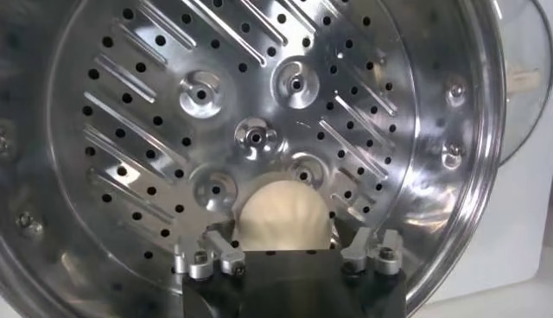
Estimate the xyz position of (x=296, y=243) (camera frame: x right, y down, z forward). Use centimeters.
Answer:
(1.5, 6.3, 22.7)

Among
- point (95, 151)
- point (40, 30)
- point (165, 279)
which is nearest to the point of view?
point (40, 30)

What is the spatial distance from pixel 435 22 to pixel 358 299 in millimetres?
189

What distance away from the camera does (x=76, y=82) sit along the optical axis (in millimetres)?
186

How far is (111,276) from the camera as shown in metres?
0.20

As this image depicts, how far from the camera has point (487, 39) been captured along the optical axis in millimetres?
173

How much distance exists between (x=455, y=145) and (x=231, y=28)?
0.611ft

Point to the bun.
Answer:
[282, 218]

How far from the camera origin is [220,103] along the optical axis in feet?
0.70

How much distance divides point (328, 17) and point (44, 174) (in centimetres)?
22.5

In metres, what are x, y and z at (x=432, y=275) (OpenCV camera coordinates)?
(0.107, 0.077, 0.197)

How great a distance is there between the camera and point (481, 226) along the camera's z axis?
1.619 ft

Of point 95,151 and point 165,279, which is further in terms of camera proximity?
point 165,279

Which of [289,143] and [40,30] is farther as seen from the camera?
[289,143]

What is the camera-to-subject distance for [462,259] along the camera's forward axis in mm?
498

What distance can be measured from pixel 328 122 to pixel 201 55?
110 mm

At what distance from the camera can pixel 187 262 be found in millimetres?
154

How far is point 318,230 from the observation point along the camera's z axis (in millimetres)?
233
